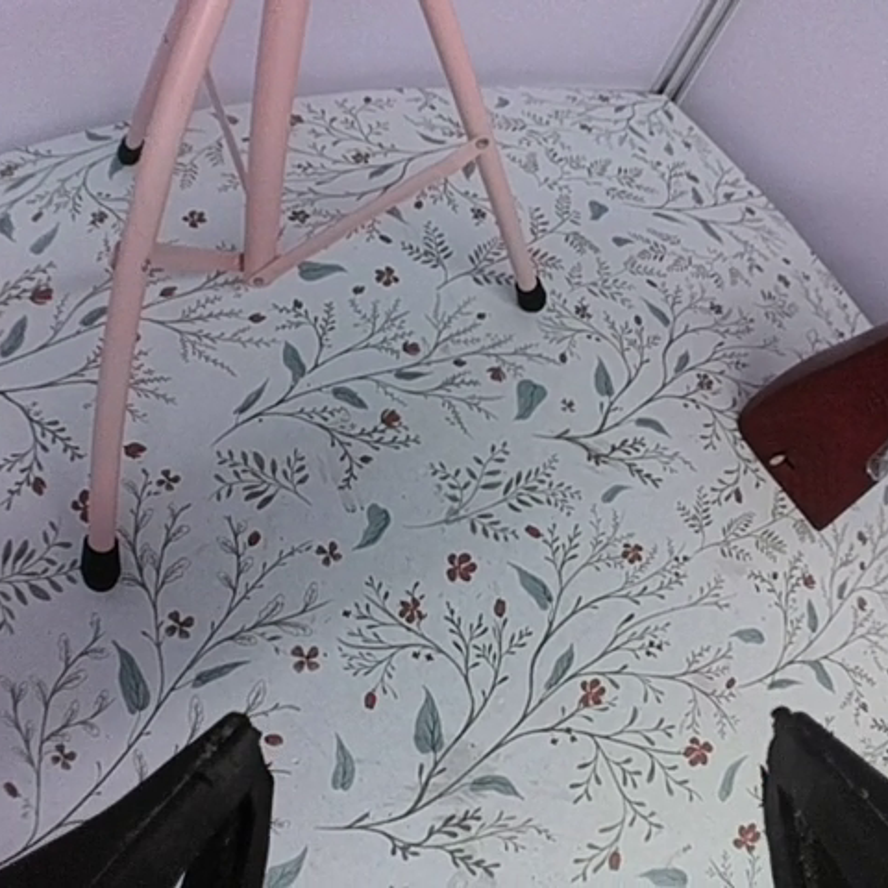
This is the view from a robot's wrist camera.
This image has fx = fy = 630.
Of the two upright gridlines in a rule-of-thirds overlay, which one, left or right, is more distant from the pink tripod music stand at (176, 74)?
right
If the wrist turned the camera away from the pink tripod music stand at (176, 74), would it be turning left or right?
right
